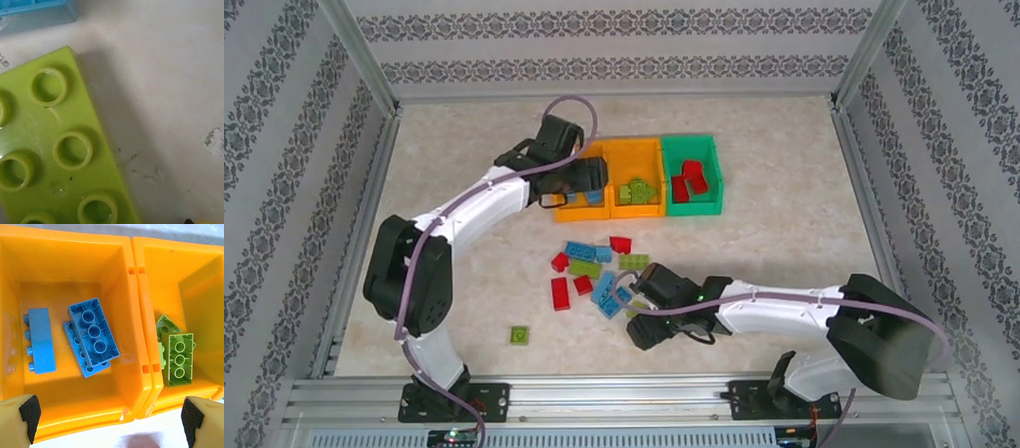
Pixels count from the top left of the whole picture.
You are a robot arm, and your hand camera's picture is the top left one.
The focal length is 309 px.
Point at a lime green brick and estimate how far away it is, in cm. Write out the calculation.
Pixel: (63, 193)
Edges: (5, 212), (116, 165)
Span in the image = √((116 − 5)² + (212 − 165)²) = 121 px
Physical span ≈ 3.2 cm
Distance from the camera = focal length × physical span / span in the image = 309 × 3.2 / 121 = 8.2 cm
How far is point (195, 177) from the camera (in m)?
0.089
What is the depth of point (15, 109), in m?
0.079
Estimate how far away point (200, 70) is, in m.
0.087
